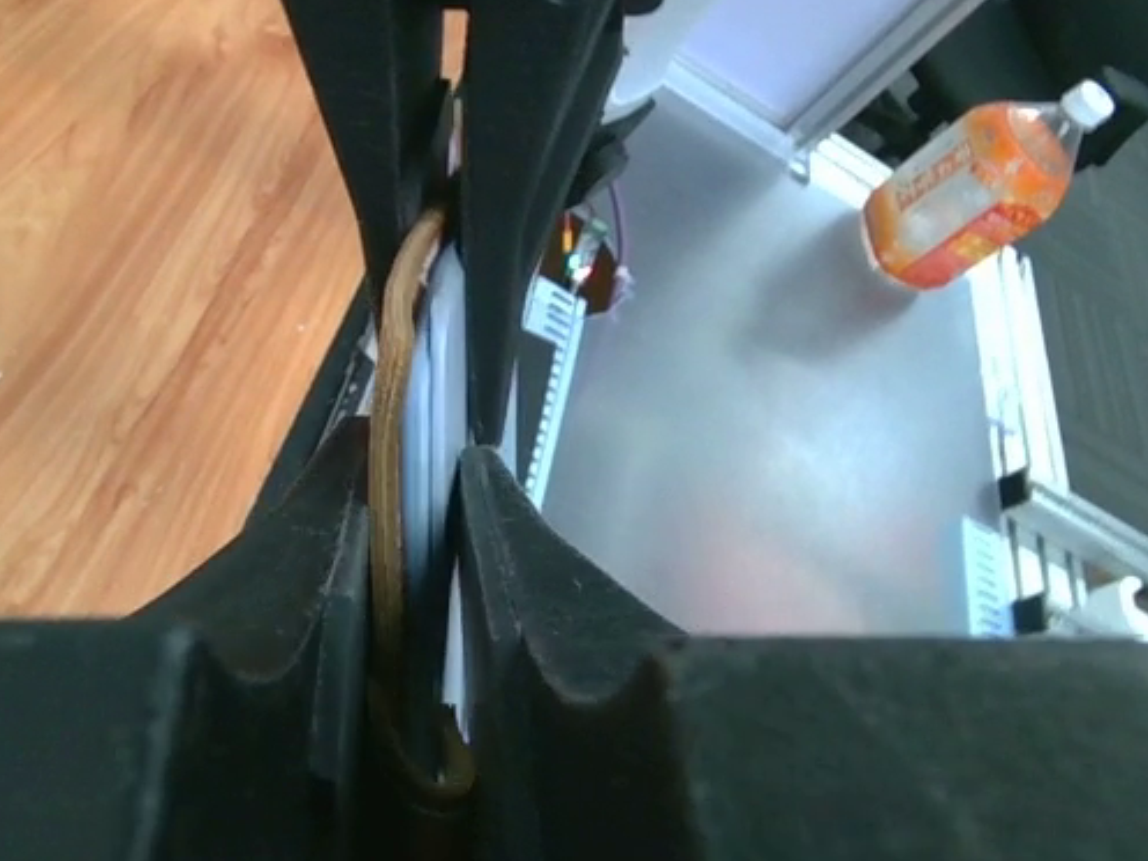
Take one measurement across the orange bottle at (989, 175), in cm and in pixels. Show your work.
True size ≈ 10.3 cm
Endpoints: (952, 123), (1029, 230)
Size in the image = √((1029 − 952)² + (230 − 123)²) = 132 px
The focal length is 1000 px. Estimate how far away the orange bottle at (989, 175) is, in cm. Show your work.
Distance from the camera = focal length × true size ÷ size in the image = 1000 × 10.3 ÷ 132 = 78.0 cm
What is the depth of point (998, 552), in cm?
74.1
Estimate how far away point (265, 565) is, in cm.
9.3
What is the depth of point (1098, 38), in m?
2.252
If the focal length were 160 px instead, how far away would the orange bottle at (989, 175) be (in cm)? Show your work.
Distance from the camera = focal length × true size ÷ size in the image = 160 × 10.3 ÷ 132 = 12.5 cm
